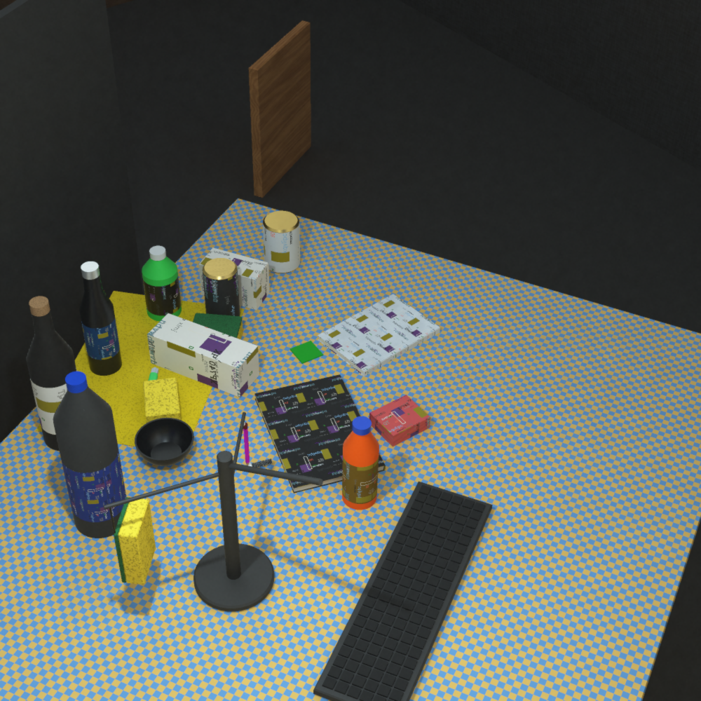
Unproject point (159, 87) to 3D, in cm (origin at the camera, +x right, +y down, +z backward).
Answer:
(-72.2, -99.2, -443.8)

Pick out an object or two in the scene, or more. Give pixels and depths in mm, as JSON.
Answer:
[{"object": "box", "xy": [204, 355], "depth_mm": 2109}, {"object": "sponge", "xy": [134, 541], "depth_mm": 1649}]

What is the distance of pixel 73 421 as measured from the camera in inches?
68.01

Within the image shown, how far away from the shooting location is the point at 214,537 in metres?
1.893

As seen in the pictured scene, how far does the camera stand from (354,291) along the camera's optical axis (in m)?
2.370

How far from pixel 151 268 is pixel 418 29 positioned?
293.3cm

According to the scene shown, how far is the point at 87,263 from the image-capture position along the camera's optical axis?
2.046m

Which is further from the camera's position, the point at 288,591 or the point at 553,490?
the point at 553,490

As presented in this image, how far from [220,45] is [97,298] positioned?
286.2 cm

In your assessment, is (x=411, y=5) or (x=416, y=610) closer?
(x=416, y=610)

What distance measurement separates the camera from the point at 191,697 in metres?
1.676

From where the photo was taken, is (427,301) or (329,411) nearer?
(329,411)

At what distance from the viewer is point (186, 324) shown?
217.0 centimetres

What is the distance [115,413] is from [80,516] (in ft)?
0.926

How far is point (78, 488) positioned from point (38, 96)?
913 millimetres

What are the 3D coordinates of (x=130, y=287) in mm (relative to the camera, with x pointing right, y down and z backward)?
(-544, -157, -2899)

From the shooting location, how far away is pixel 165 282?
2228 millimetres

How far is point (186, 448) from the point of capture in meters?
2.019
